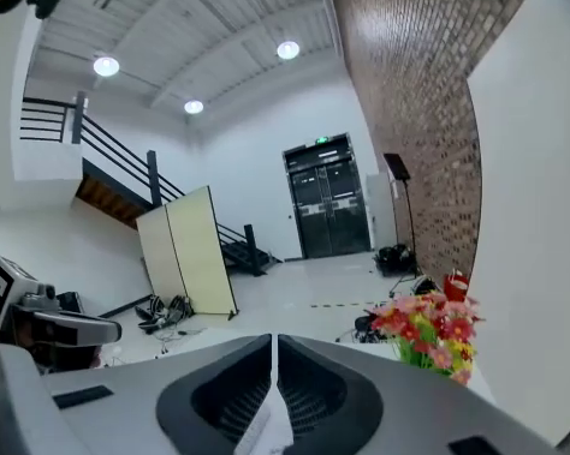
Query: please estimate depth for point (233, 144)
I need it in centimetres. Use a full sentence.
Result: The estimated depth of point (233, 144) from the camera is 570.9 cm.
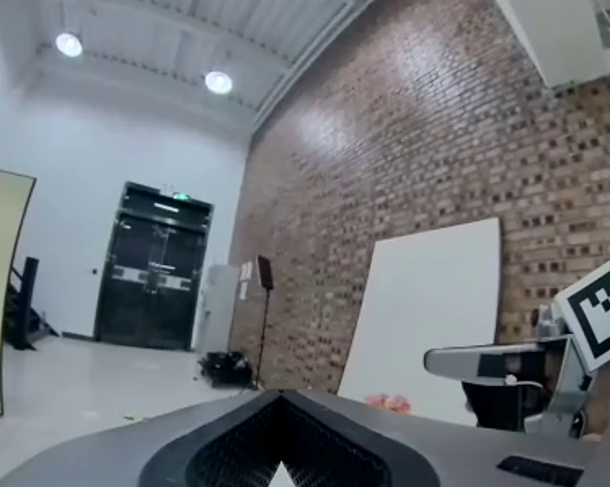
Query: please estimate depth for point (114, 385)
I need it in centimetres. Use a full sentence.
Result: The estimated depth of point (114, 385) from the camera is 204.5 cm.
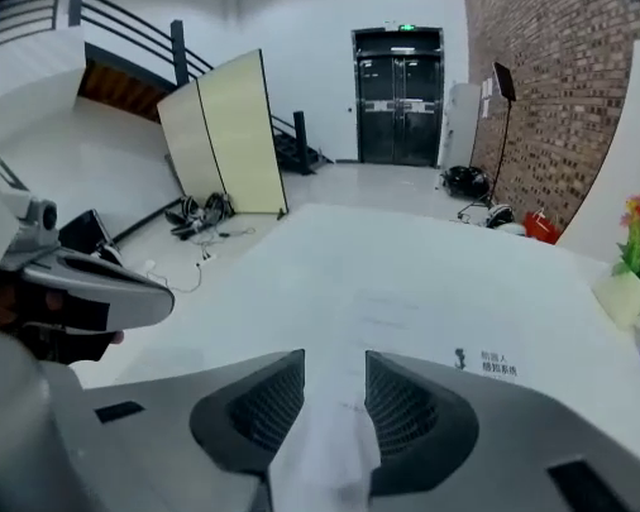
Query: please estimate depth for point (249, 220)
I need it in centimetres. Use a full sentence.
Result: The estimated depth of point (249, 220) from the camera is 232.9 cm.
